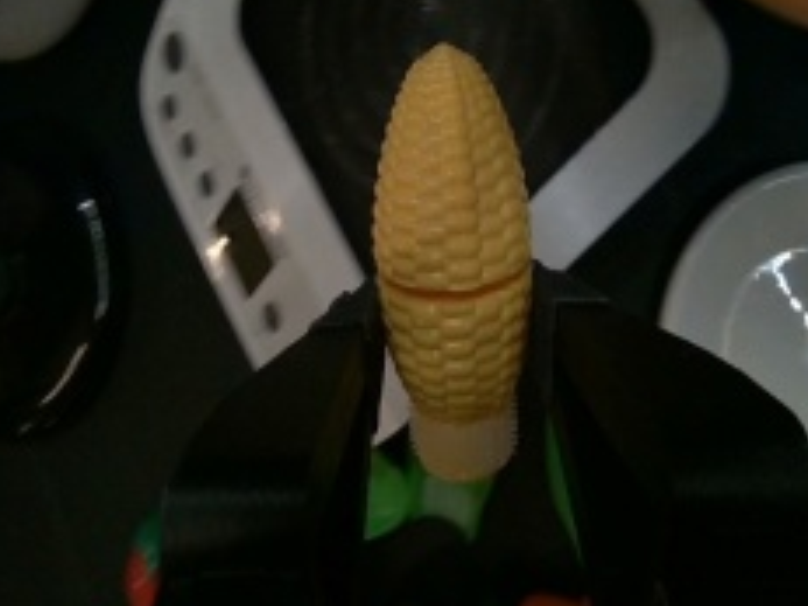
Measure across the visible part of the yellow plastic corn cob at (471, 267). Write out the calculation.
True size ≈ 3.5 cm
Endpoints: (376, 267), (529, 267)
Size in the image = 529 − 376 = 153 px
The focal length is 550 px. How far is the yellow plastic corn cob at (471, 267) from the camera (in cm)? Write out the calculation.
Depth = focal length × true size / size in the image = 550 × 3.5 / 153 = 12.6 cm
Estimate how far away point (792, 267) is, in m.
0.196
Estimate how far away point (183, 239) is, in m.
0.251
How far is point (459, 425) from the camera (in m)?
0.126
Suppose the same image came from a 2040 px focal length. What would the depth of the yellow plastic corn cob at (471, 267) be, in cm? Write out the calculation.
Depth = focal length × true size / size in the image = 2040 × 3.5 / 153 = 46.7 cm
